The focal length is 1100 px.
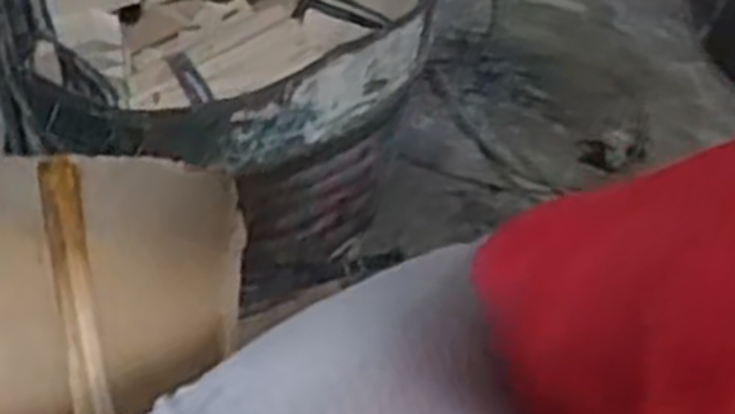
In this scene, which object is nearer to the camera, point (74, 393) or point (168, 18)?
point (74, 393)

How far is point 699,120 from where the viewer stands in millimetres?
1891

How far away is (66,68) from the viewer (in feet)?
4.29

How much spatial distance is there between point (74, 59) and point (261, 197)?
0.30 metres

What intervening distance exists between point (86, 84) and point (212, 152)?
0.19m

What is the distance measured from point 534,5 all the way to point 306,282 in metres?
0.68

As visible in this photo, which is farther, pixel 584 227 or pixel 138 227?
pixel 138 227

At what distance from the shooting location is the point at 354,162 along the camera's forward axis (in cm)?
149.7

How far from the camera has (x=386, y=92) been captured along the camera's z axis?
1.41 metres

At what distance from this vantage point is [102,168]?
73.1cm

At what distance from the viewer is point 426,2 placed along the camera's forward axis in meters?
1.34

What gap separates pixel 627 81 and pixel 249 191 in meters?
0.78

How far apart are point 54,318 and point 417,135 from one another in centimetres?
114.4

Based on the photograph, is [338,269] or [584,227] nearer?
[584,227]

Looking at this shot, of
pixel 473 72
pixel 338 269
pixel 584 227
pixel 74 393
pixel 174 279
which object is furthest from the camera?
pixel 473 72

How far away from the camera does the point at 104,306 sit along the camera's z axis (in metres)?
0.63

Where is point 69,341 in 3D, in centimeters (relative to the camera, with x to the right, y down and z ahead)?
(-16.8, 7.6, 61.5)

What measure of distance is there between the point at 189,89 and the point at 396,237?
0.47 m

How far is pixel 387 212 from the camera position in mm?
1650

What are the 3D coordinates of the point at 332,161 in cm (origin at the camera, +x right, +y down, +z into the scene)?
(-4.8, -6.0, 145.5)

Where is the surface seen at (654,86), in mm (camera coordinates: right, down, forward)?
(465, -202, 1892)

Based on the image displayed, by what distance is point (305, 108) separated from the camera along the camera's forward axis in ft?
4.27

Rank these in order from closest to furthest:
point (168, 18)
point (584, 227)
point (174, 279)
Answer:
point (584, 227) < point (174, 279) < point (168, 18)
